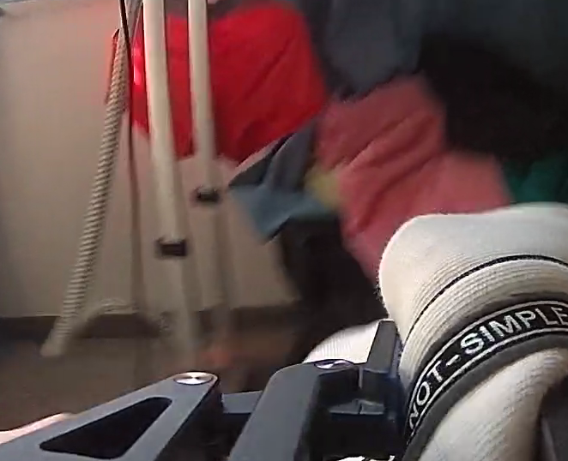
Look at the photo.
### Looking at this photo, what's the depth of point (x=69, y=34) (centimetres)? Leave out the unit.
131.1

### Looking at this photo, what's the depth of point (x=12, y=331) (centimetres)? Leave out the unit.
156.4

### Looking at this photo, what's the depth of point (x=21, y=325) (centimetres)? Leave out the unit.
156.7

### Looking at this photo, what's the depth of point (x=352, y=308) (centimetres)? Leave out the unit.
99.8

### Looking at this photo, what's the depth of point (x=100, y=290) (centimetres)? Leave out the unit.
151.8

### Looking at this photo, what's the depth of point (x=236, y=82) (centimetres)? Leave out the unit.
99.8

